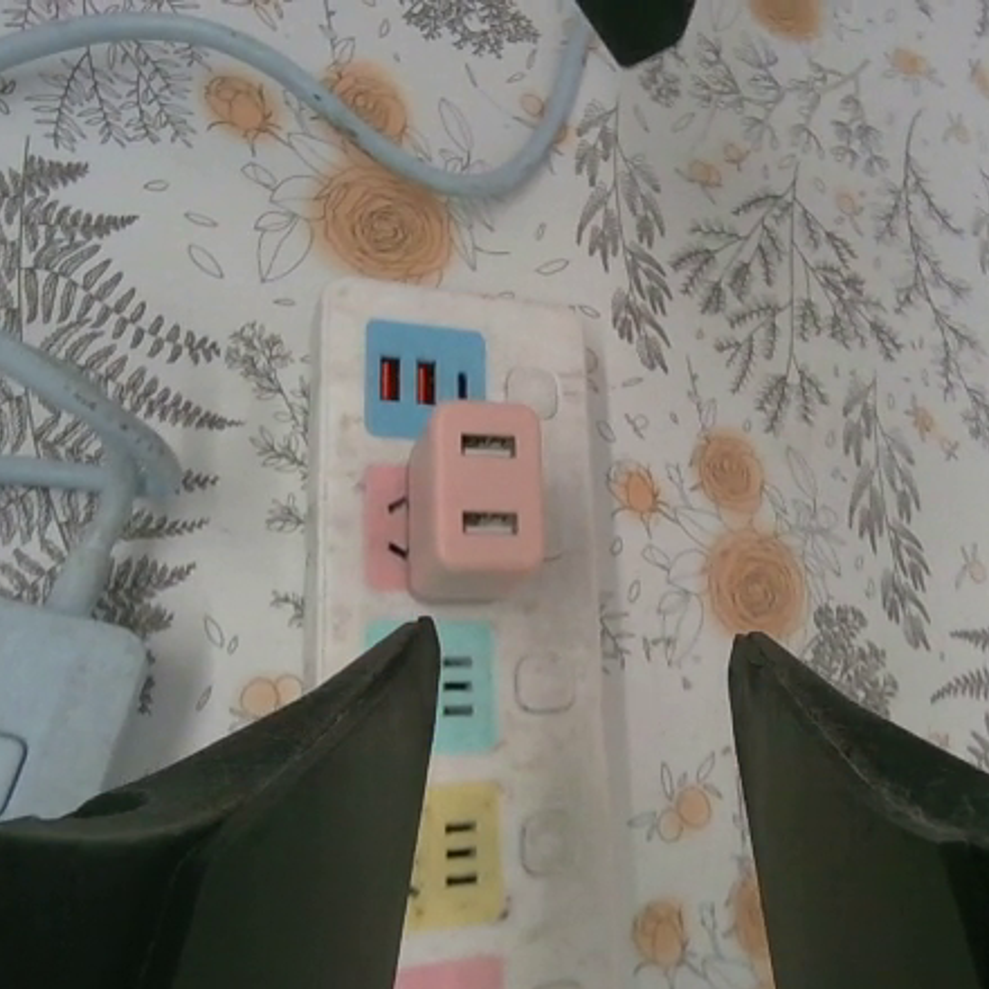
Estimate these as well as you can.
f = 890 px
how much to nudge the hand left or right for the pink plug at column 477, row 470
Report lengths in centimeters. left by 2.4
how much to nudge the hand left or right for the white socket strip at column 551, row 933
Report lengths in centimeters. left by 0.9
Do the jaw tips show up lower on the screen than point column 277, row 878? no
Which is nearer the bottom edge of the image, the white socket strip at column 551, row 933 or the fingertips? the white socket strip at column 551, row 933
